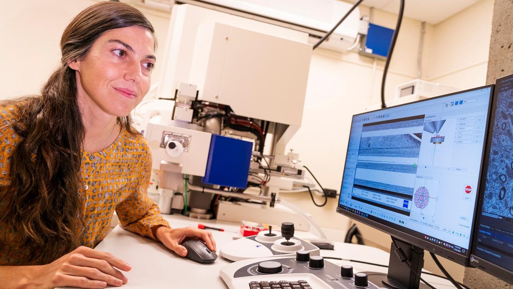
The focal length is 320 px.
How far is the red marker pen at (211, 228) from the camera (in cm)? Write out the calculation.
Edges: (197, 225), (224, 231)
Real span across the line of sight ≈ 10.8 cm
Span in the image = √((224 − 197)² + (231 − 225)²) = 28 px
Depth = focal length × real span ÷ span in the image = 320 × 10.8 ÷ 28 = 123.4 cm
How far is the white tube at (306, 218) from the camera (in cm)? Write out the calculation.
Edges: (278, 198), (327, 238)
Real span across the line of sight ≈ 31.1 cm
Span in the image = √((327 − 278)² + (238 − 198)²) = 63 px
Depth = focal length × real span ÷ span in the image = 320 × 31.1 ÷ 63 = 158.0 cm
